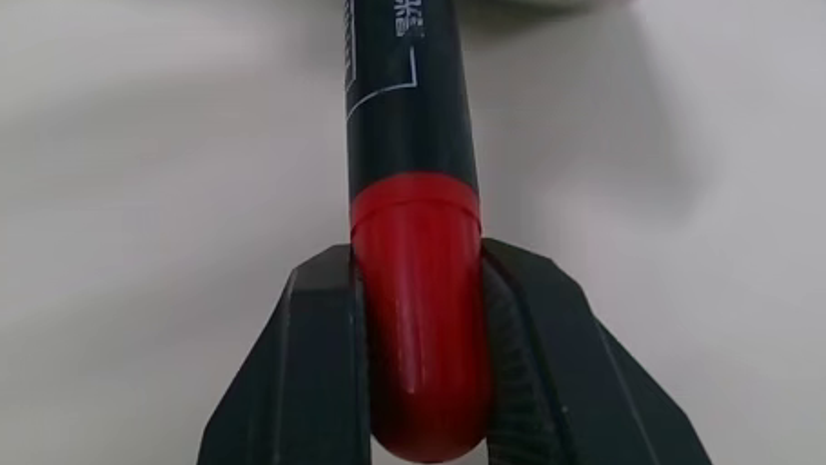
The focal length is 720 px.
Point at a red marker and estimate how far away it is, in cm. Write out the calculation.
Pixel: (411, 138)
Opposite edges: (349, 130), (468, 121)
Size in the image = √((468 − 349)² + (130 − 121)²) = 119 px
Actual size ≈ 1.7 cm
Depth = focal length × actual size / size in the image = 720 × 1.7 / 119 = 10.3 cm
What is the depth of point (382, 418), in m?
0.079
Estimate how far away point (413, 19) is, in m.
0.104
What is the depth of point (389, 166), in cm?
9.4
